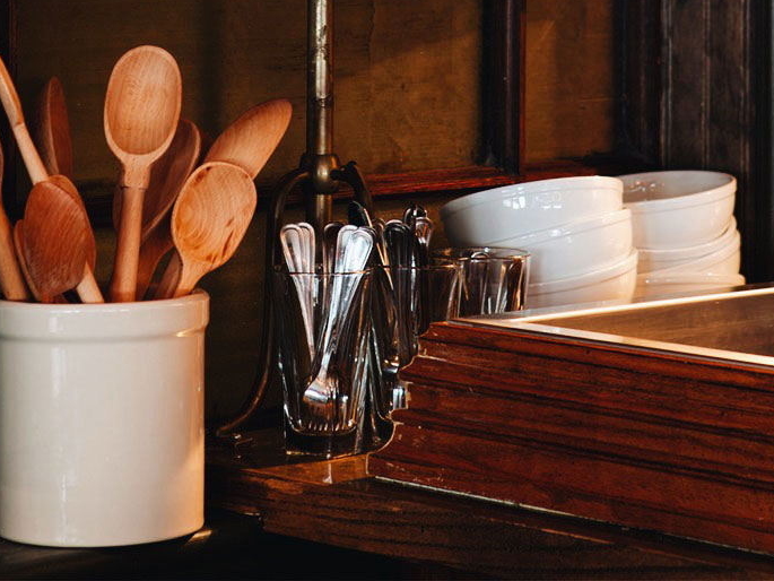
In three-dimensional space, how far apart are the glass tumbler seen at (x=322, y=358) and the white ceramic crock seen at (x=96, y=419) in m? Round it. Return JSON. -> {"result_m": 0.2}
Could a parallel gripper set to 0.05 m close around the glass tumbler seen at (x=322, y=358)? Return JSON. -> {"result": false}
